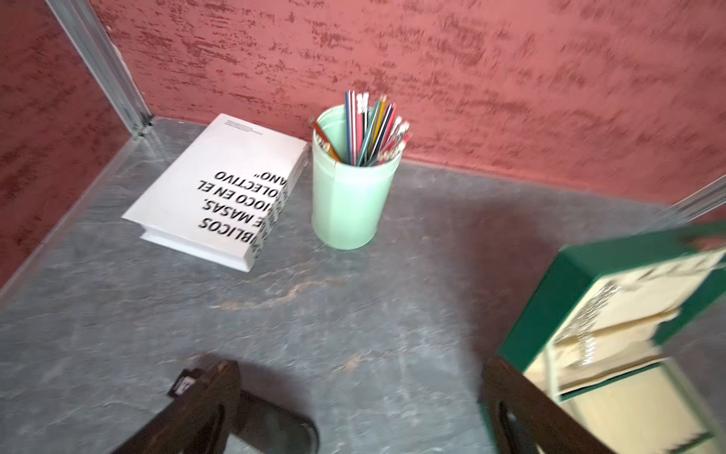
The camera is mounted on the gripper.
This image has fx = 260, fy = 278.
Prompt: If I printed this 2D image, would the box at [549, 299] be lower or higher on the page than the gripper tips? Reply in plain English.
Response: The box at [549, 299] is higher in the 2D image.

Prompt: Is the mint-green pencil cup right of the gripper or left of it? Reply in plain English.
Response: Easy: left.

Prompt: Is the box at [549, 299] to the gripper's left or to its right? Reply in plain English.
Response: From what I can see, right.

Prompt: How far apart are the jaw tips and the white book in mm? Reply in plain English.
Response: The white book is 340 millimetres away.

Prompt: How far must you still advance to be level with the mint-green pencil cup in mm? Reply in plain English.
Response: Roughly 211 millimetres.

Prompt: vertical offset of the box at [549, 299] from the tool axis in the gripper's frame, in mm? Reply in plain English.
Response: Move 45 millimetres down.

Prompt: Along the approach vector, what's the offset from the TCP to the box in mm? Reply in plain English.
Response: 85 millimetres or so.

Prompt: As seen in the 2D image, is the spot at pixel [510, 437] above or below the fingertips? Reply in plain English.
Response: In the 2D image, the spot at pixel [510, 437] is below the fingertips.

